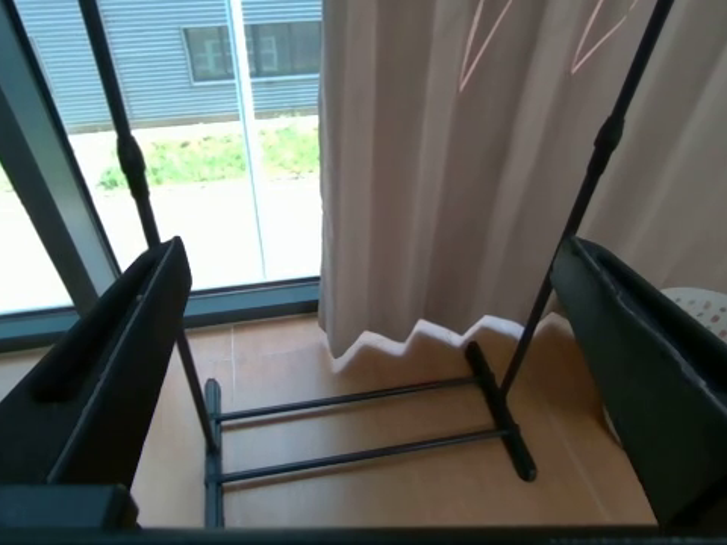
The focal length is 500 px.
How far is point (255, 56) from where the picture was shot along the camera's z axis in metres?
1.071

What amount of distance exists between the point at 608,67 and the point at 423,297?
707 mm

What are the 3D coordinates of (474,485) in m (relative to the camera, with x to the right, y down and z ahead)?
(0.268, 0.516, 1.212)

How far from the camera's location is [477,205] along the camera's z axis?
46.23 inches

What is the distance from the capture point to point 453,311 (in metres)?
1.441

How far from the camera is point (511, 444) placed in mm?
1270

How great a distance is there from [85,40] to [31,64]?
0.124m

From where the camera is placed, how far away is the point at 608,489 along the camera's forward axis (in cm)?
122.4

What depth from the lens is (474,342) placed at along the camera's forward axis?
148.4 cm

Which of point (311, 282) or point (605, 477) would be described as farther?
point (311, 282)

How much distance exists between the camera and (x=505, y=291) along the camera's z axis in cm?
146.3

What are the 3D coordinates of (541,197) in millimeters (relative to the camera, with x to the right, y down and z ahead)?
(429, -183, 1224)

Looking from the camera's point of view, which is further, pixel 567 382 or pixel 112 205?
pixel 567 382

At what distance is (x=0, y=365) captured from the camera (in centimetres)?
136.0

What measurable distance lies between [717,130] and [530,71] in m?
0.524

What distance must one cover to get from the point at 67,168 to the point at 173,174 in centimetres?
23.9

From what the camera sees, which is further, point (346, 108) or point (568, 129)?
point (568, 129)

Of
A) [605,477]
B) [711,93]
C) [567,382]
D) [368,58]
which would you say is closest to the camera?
[368,58]

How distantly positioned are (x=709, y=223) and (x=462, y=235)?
709mm

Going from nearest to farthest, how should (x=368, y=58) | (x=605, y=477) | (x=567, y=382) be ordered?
1. (x=368, y=58)
2. (x=605, y=477)
3. (x=567, y=382)

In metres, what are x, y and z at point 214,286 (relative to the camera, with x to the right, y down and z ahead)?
(-0.470, 0.044, 1.530)

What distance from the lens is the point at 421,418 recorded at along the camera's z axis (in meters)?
1.330

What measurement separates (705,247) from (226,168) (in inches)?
53.59
